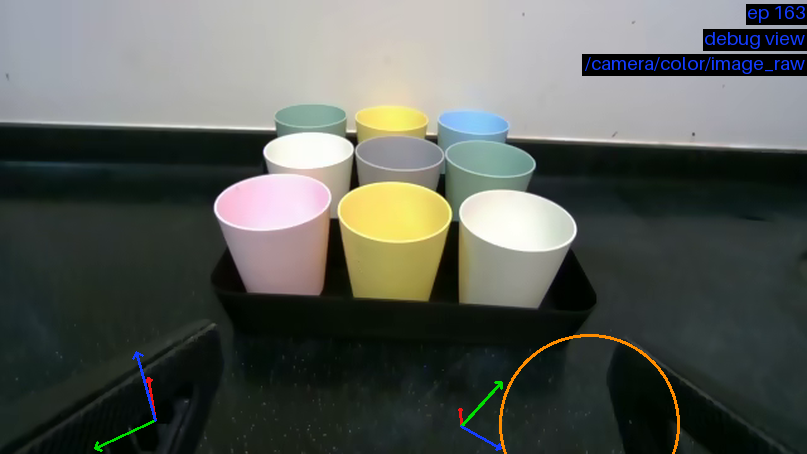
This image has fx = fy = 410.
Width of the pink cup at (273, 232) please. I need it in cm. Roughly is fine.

about 7 cm

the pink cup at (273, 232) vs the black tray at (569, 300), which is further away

the black tray

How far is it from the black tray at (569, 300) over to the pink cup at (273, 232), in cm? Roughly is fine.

about 22 cm

